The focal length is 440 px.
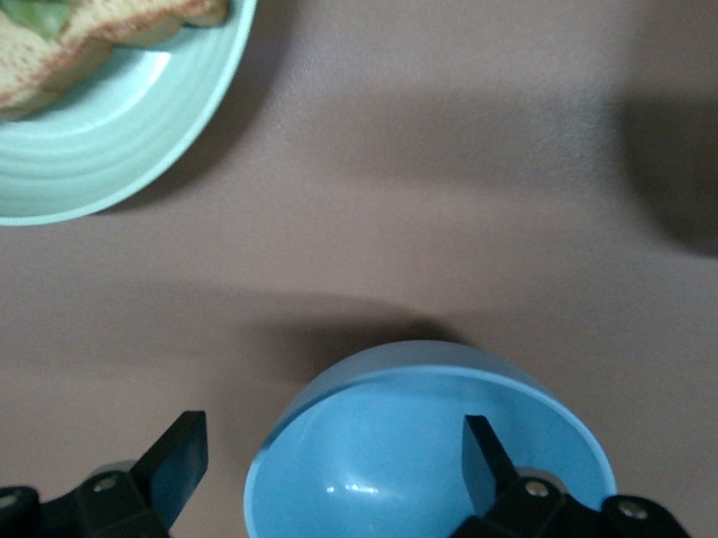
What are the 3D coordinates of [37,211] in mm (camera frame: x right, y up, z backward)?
(-118, 23, -156)

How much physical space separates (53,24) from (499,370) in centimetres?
17.7

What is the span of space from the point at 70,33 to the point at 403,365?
0.483ft

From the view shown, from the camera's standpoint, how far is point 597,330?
19.0 cm

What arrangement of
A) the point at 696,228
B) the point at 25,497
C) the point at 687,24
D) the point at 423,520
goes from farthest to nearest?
the point at 423,520
the point at 696,228
the point at 687,24
the point at 25,497

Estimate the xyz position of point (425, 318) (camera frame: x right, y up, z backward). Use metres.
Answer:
(0.028, -0.020, -0.192)

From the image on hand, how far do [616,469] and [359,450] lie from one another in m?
0.130

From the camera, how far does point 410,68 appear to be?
157 millimetres

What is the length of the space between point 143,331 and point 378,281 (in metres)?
0.112

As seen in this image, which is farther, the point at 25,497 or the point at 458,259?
the point at 458,259

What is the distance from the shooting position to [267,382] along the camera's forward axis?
207 mm

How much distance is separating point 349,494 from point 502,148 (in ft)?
0.557

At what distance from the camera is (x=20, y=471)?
0.764 feet

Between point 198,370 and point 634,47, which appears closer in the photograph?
point 634,47

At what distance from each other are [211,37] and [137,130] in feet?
0.143

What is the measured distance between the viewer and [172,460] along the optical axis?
123mm

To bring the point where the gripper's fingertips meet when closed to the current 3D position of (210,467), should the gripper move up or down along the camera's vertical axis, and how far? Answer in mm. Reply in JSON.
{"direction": "down", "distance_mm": 40}

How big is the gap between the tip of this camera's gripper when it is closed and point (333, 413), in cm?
3.8

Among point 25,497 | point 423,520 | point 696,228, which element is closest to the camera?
point 25,497

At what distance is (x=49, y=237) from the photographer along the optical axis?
0.609 ft

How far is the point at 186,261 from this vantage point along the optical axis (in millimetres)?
187

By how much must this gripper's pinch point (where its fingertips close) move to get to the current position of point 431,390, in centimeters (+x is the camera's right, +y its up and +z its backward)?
(4.2, 0.8, -3.6)

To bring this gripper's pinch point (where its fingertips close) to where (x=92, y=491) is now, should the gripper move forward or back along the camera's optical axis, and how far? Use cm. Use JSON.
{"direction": "back", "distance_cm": 6.3}

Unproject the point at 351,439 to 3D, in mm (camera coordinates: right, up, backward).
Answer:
(-5, -79, -207)

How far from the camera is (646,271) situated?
0.180m

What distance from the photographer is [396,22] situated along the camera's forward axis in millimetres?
152

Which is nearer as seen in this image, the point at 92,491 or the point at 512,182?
the point at 92,491
